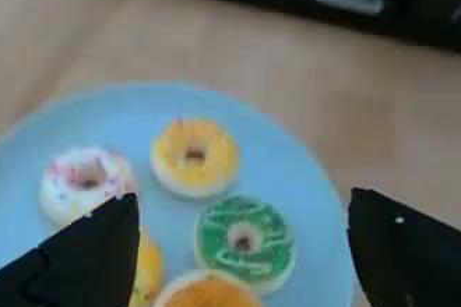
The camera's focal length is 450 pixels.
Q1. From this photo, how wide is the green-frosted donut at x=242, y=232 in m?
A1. 0.04 metres

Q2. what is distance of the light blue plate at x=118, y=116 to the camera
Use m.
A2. 0.23 metres

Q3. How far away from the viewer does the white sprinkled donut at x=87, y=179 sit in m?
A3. 0.20 metres

